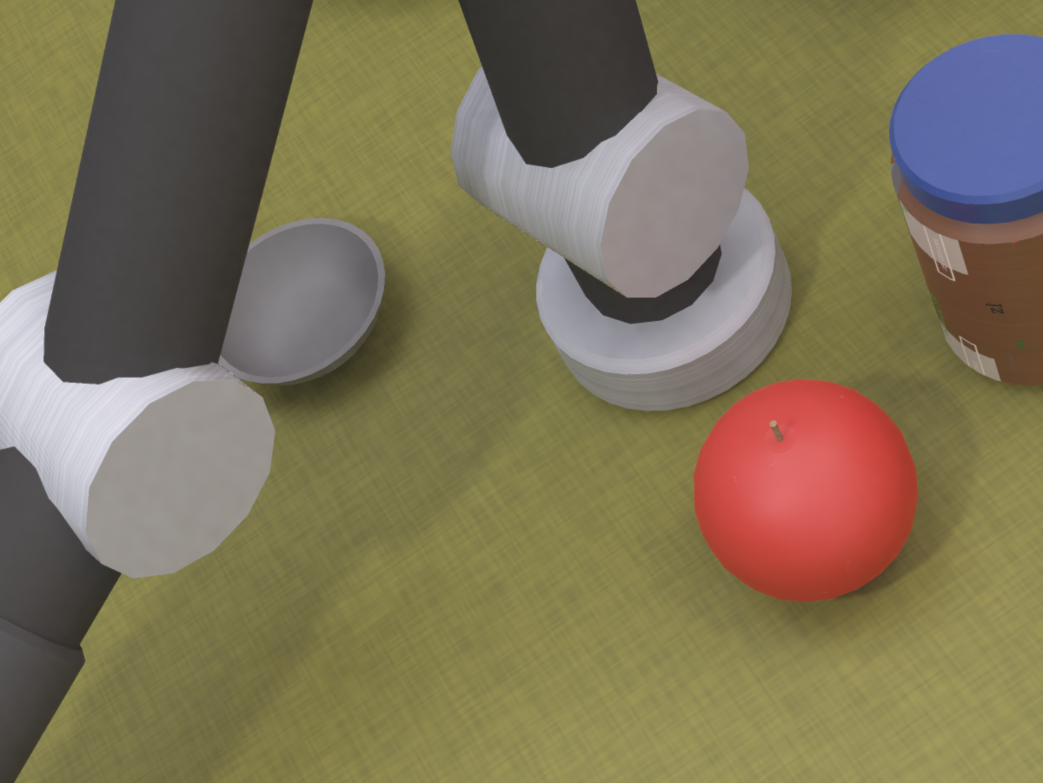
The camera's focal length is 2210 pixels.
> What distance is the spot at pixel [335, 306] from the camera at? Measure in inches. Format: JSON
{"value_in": 36.7}
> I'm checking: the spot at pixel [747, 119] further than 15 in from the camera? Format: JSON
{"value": true}
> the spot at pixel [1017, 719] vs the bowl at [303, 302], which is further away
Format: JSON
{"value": "bowl at [303, 302]"}
